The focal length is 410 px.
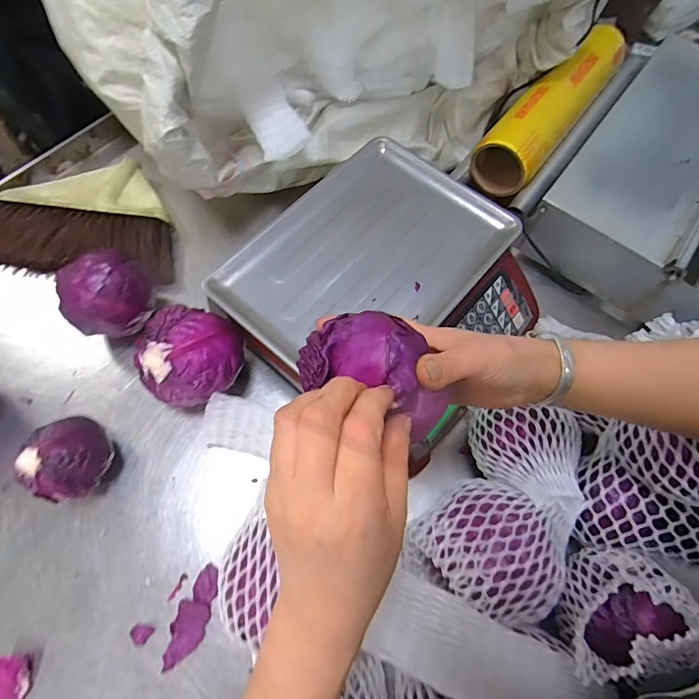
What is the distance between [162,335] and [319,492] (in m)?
0.335

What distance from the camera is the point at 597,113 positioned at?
620mm

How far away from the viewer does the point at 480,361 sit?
26.0cm

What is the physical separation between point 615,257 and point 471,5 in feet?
1.353

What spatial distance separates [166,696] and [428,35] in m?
0.902

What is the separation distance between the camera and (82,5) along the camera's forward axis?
18.43 inches

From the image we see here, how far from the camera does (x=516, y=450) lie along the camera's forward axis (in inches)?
16.89

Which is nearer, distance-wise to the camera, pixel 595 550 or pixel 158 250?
pixel 595 550

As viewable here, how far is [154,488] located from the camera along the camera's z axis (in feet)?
1.613

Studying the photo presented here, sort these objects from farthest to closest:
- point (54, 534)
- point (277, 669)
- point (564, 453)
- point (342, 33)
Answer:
1. point (342, 33)
2. point (54, 534)
3. point (564, 453)
4. point (277, 669)

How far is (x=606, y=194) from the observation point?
1.800 feet

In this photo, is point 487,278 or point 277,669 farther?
point 487,278

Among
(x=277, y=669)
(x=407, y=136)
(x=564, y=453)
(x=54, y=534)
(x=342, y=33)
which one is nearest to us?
(x=277, y=669)

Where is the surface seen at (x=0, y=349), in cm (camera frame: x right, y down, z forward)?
(-47.4, 0.0, 55.8)

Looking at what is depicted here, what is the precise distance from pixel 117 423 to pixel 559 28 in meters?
0.789

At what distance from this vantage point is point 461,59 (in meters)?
0.611

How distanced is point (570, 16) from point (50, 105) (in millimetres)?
910

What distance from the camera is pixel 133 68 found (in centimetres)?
48.3

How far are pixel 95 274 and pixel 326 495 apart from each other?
451mm

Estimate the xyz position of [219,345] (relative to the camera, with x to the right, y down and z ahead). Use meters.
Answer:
(-0.148, -0.005, 0.467)

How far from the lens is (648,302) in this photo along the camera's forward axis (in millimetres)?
550

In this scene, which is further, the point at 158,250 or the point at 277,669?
the point at 158,250

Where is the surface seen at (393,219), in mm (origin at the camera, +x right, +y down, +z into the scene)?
(56, -167, 525)
